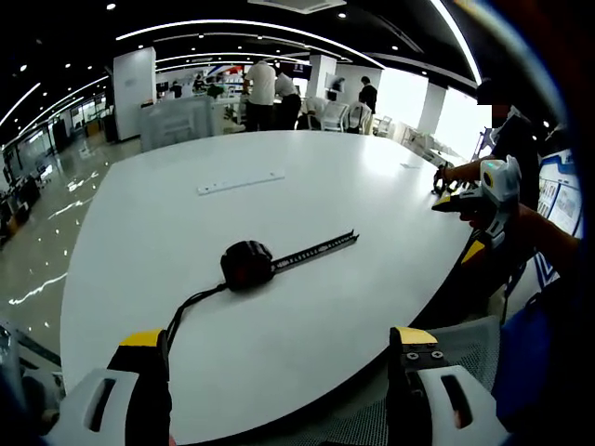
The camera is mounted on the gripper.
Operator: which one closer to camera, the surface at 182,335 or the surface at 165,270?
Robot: the surface at 182,335
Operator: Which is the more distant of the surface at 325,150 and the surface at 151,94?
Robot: the surface at 151,94
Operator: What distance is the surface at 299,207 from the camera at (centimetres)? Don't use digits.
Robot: fifty-two centimetres
